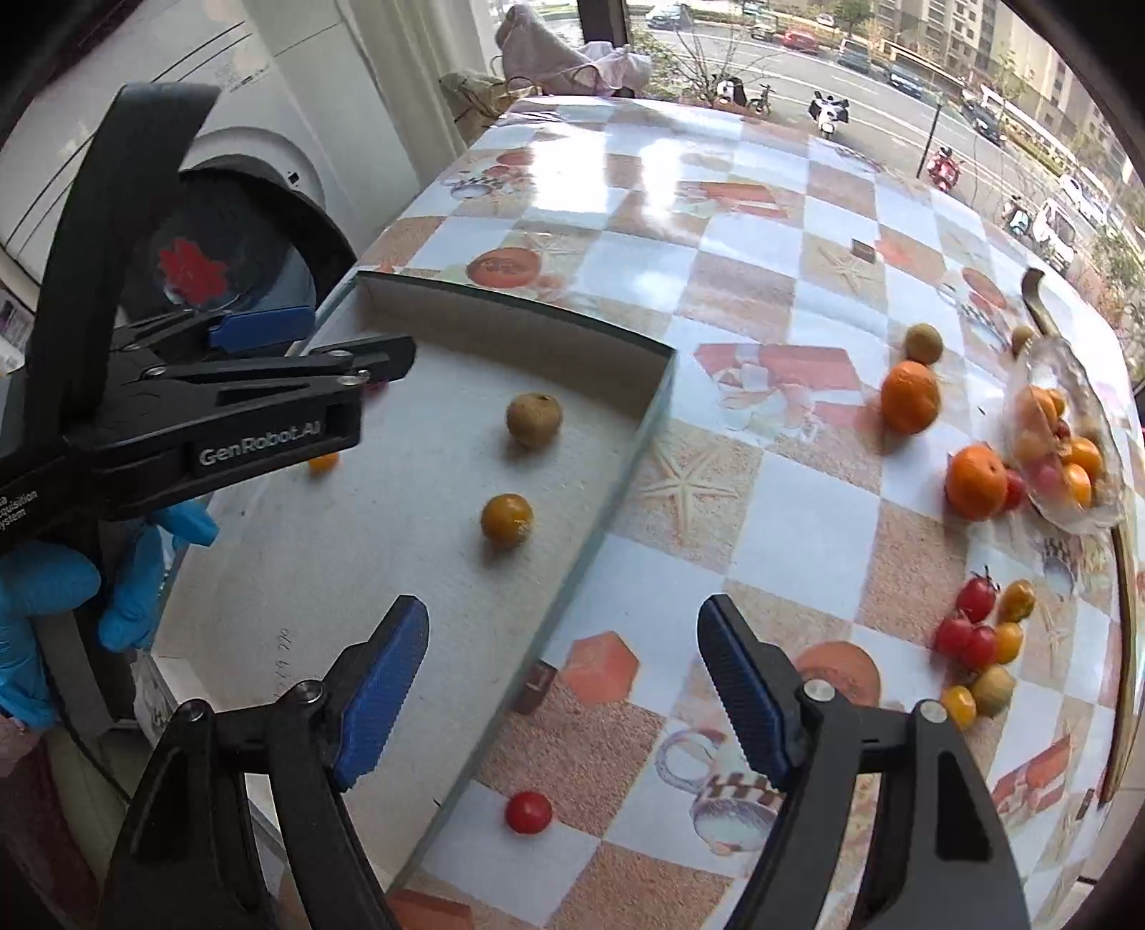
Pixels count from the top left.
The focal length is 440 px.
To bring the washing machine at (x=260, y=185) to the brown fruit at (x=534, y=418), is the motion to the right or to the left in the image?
right
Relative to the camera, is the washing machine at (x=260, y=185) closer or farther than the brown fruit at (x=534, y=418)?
farther
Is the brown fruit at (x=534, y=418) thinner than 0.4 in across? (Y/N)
N
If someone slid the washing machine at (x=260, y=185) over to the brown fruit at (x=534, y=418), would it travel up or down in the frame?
down
